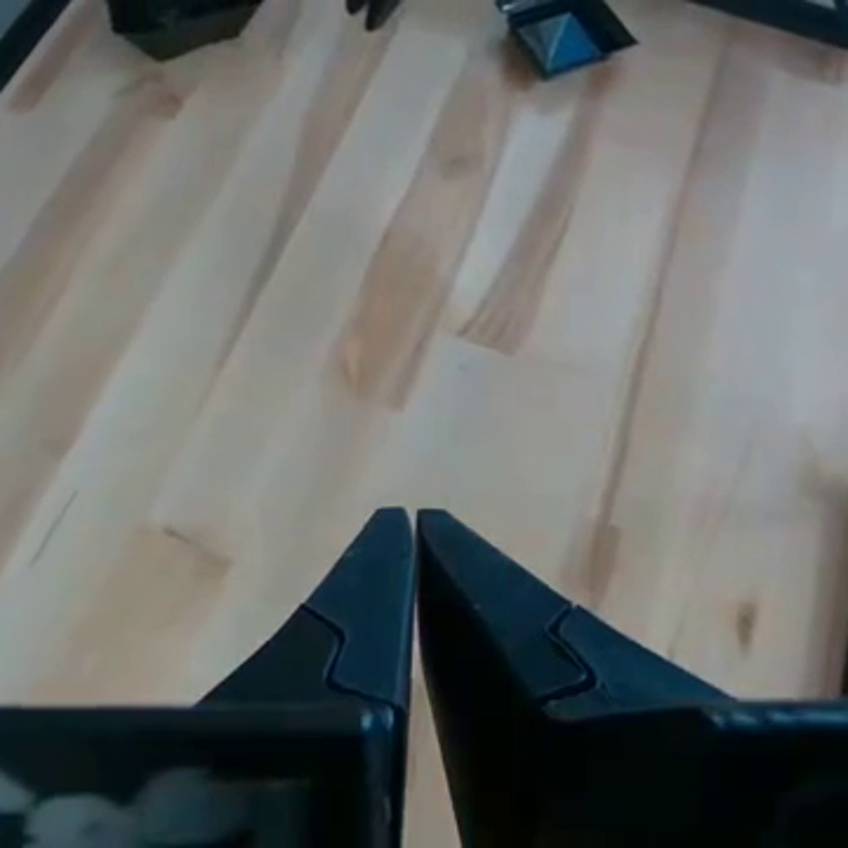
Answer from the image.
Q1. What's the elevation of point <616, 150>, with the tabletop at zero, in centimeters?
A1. 0.0cm.

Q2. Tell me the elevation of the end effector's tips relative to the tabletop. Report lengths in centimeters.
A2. 22.3cm.

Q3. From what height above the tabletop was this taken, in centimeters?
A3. 33.0cm.

